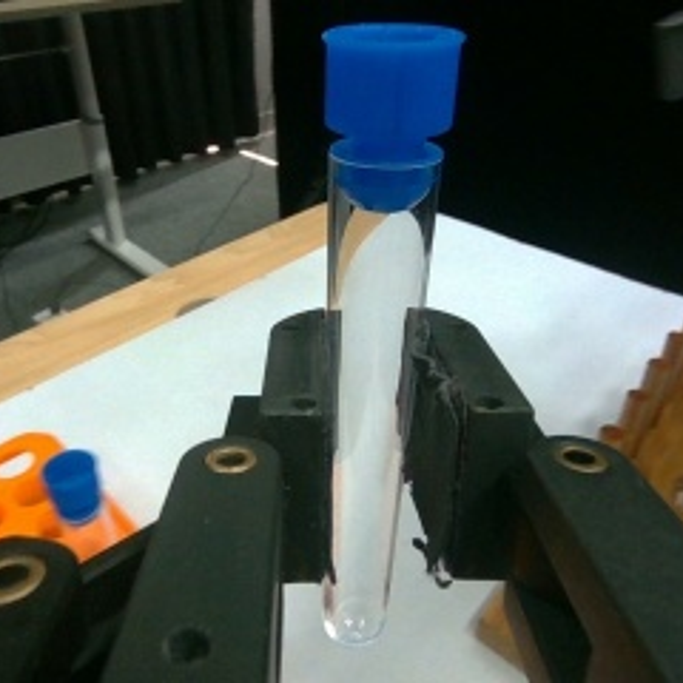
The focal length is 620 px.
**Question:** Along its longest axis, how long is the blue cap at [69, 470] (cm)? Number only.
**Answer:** 2.1

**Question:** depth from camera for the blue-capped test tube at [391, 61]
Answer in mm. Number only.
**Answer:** 58

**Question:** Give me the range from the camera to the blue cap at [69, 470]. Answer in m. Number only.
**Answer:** 0.182

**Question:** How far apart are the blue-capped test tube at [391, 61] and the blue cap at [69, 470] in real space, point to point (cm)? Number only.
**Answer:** 16.1

